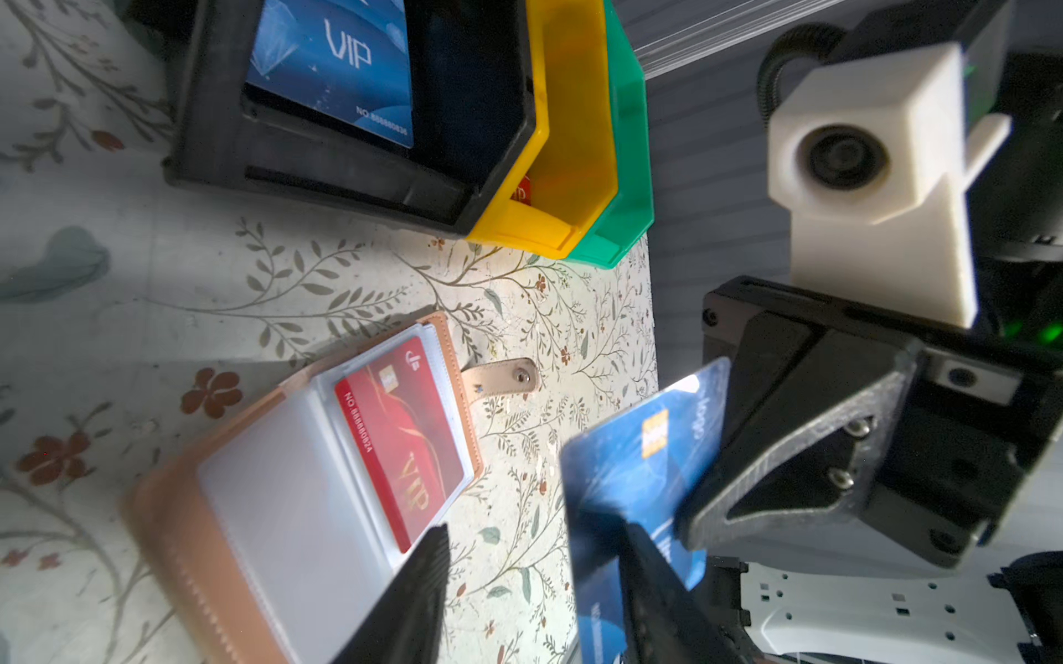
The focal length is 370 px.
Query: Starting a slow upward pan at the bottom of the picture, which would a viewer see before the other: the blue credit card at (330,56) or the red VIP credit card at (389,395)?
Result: the red VIP credit card
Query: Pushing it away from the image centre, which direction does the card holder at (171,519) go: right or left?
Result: left
